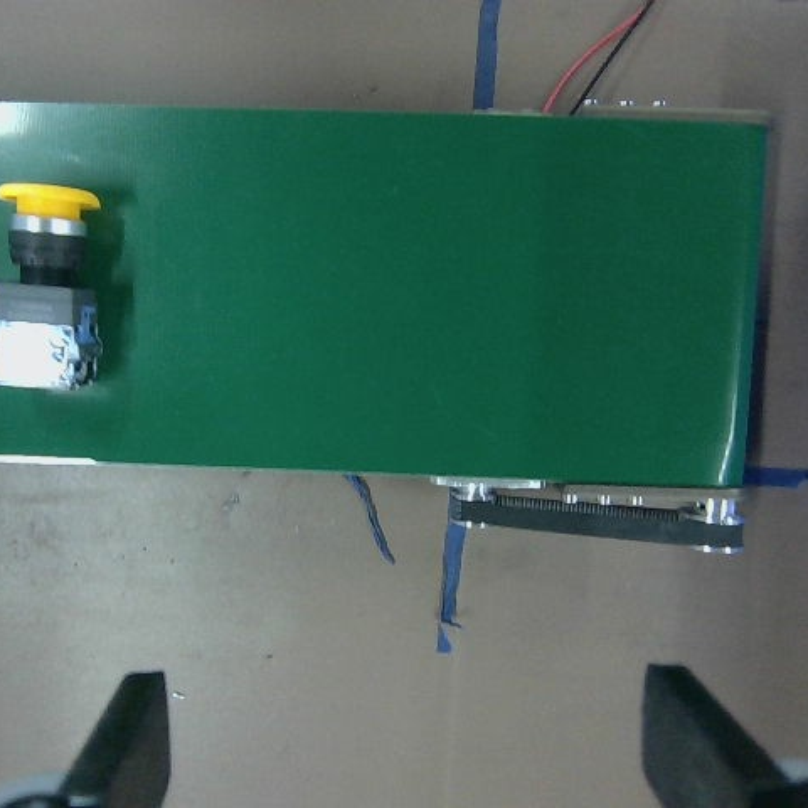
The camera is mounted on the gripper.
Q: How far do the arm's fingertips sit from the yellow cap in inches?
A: Close to 9.7 in.
